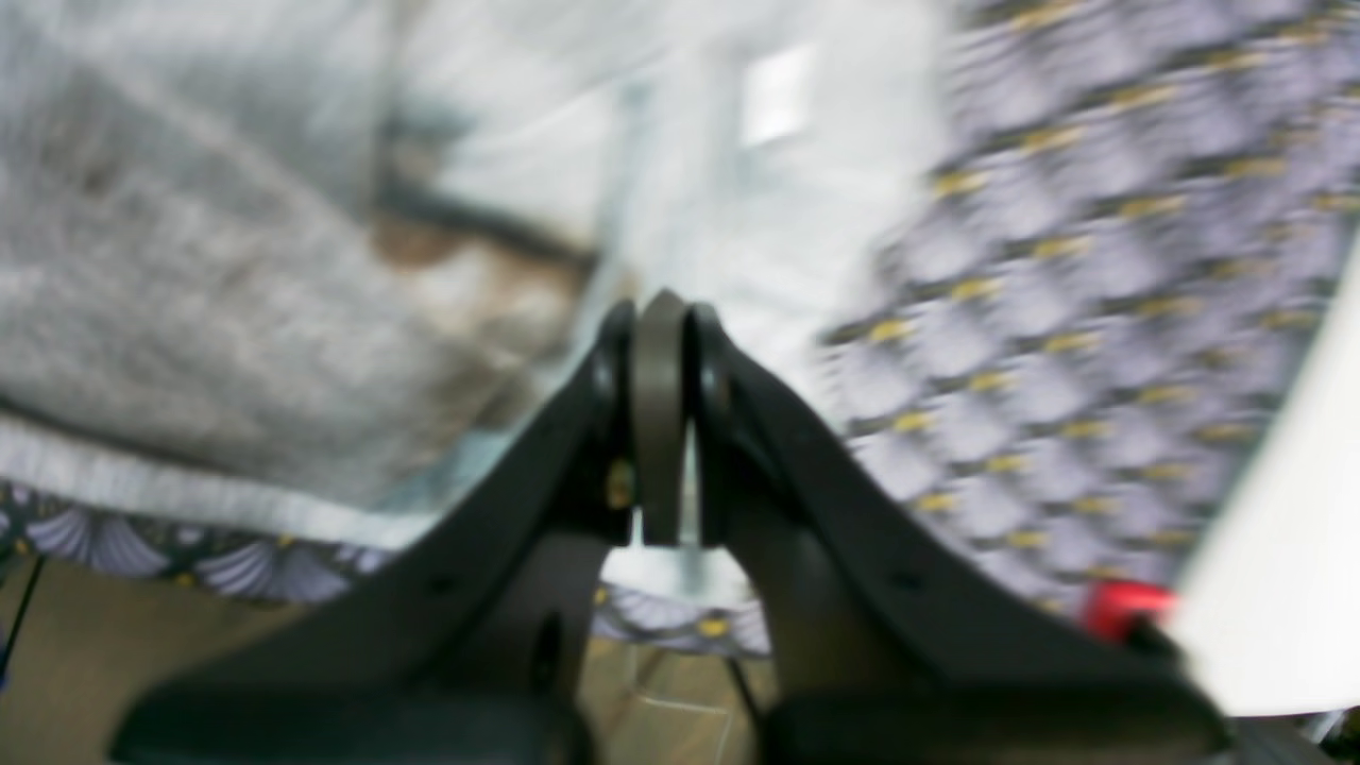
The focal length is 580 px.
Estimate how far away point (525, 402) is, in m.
0.139
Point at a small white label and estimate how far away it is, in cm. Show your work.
Position in the image: (777, 97)
Endpoints: (744, 93), (810, 97)
Apparent size = √((810 − 744)² + (97 − 93)²) = 66 px
Actual size ≈ 1.5 cm
Depth = focal length × actual size ÷ apparent size = 580 × 1.5 ÷ 66 = 13.2 cm
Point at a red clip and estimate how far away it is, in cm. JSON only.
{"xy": [1126, 601], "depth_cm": 20.3}
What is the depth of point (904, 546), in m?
0.062
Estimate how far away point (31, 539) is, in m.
0.125
